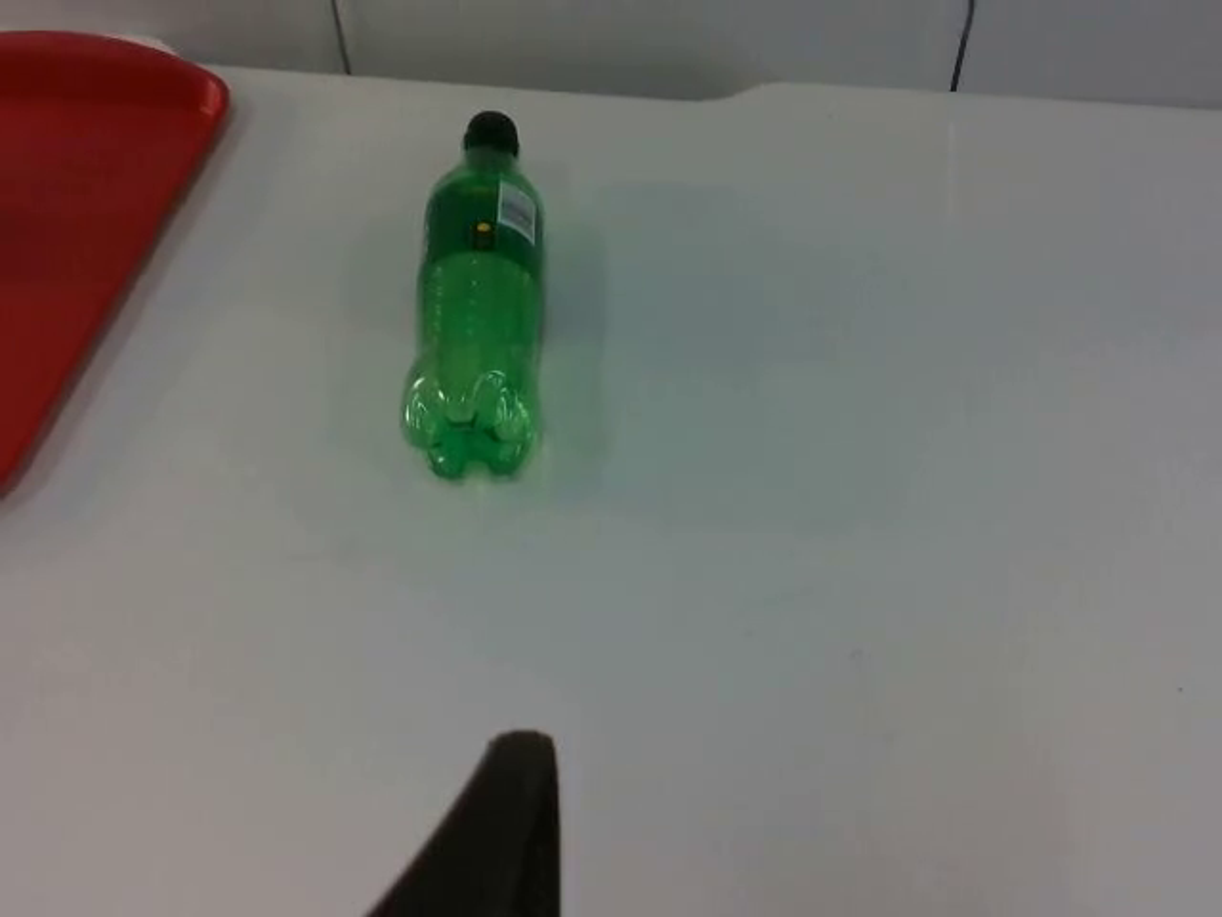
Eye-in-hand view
> Compared to the bottle, is the red tray at pixel [107, 119] more to the left or to the right in this photo?
left
> Is the bottle less broad than 2 cm? True or false?
false
> The bottle doesn't move. Which direction in the frame, up or down, does the red tray at pixel [107, 119] have to travel to reach it?
down
